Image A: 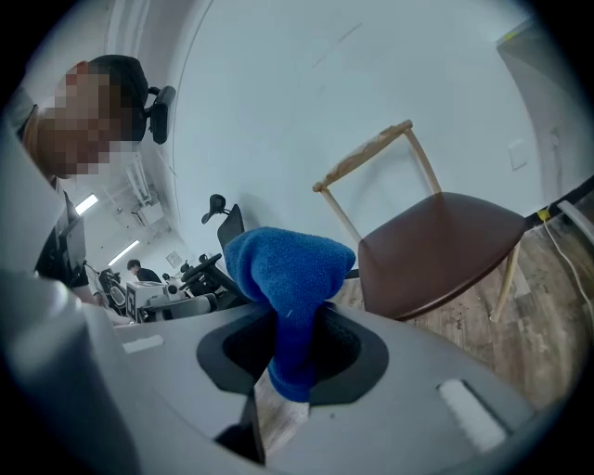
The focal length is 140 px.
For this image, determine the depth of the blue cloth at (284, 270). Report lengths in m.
0.086
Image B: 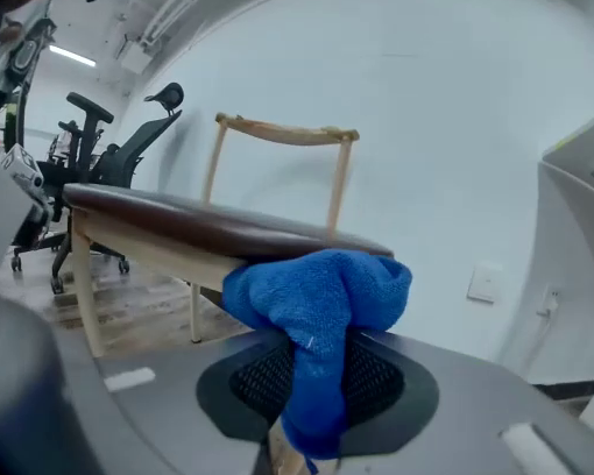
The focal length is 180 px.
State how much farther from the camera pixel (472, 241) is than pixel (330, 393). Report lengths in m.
0.239
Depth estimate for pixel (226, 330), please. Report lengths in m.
0.585
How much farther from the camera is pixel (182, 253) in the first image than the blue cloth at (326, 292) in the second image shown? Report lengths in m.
4.429
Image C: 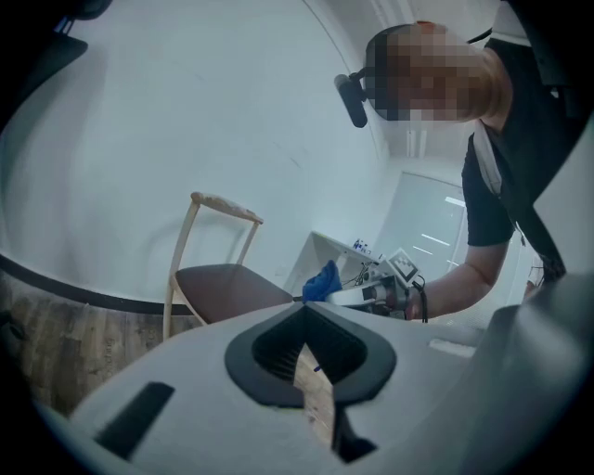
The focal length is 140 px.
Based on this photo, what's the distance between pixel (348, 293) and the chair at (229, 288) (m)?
0.425
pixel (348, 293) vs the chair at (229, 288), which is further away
chair at (229, 288)
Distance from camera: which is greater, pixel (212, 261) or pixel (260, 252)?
pixel (260, 252)
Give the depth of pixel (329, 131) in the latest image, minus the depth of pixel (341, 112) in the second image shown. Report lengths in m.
0.419
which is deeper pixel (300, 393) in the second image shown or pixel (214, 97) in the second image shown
pixel (214, 97) in the second image shown
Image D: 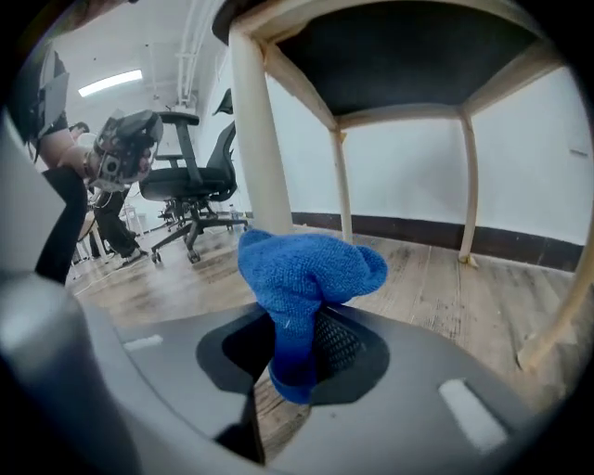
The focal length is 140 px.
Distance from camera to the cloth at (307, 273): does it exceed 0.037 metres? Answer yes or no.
yes
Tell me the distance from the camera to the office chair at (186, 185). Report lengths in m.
0.601
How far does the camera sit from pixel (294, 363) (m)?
0.082
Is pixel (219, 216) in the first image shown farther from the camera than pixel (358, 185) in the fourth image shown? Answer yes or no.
yes
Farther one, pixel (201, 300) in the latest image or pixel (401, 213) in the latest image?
pixel (401, 213) in the latest image
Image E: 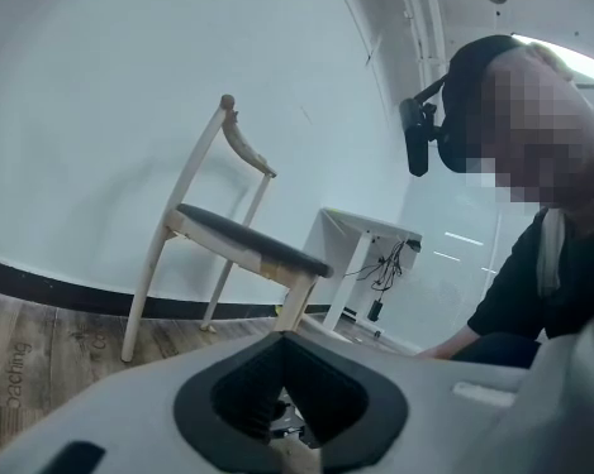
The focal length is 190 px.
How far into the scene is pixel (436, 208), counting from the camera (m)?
1.992
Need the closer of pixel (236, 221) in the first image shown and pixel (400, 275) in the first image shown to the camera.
pixel (400, 275) in the first image shown
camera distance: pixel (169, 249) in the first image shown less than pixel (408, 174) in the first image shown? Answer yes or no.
no
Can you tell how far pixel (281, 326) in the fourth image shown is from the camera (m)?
0.078
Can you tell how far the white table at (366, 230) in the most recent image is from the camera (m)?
1.155
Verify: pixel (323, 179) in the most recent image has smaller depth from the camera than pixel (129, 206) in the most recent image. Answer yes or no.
no
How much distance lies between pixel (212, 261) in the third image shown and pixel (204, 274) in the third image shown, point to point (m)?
0.239
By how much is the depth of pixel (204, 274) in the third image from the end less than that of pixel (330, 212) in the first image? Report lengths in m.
0.313
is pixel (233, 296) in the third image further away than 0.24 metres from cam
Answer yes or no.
yes
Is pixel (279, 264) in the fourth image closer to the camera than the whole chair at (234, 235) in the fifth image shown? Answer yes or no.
yes
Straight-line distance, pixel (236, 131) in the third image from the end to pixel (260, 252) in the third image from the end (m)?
0.687
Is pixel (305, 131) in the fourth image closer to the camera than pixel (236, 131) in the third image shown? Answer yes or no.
no
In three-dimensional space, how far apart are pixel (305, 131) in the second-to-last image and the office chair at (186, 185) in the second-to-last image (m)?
0.684
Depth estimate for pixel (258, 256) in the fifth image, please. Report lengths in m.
0.288
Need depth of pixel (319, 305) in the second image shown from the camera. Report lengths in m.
0.079
